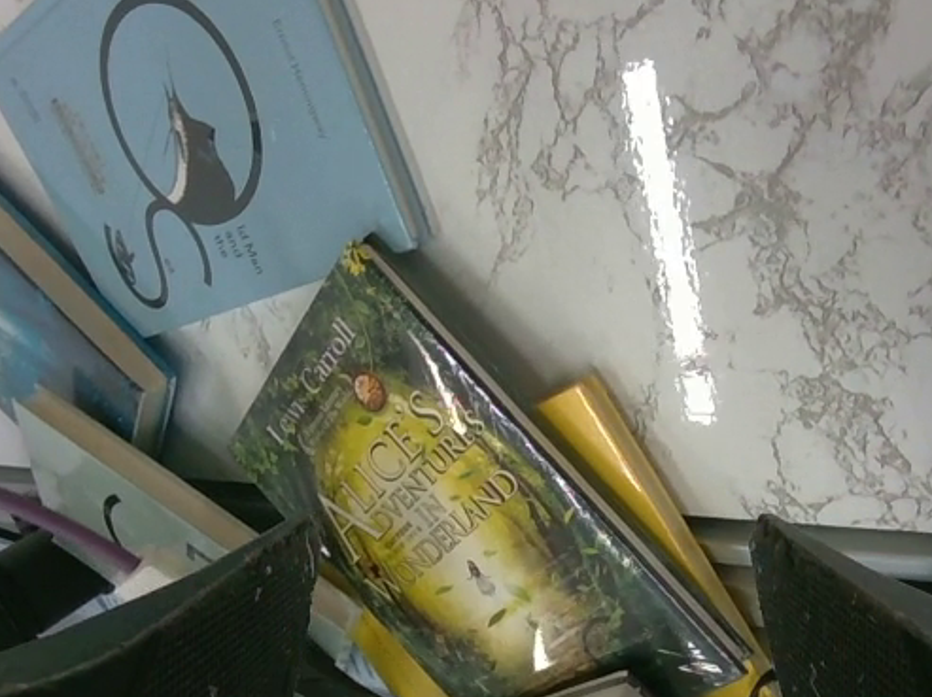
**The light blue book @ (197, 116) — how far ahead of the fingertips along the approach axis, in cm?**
21.0 cm ahead.

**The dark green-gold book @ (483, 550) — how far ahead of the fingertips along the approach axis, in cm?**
7.7 cm ahead.

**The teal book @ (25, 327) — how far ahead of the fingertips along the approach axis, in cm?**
21.8 cm ahead.

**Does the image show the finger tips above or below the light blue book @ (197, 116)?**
In the image, the finger tips are below the light blue book @ (197, 116).

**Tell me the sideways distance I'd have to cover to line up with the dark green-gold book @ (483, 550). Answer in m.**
Maybe 0.021 m left.

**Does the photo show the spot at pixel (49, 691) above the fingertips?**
No.

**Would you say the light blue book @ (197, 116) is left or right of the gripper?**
That's left.

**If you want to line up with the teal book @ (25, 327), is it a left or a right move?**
For the teal book @ (25, 327), it's left.

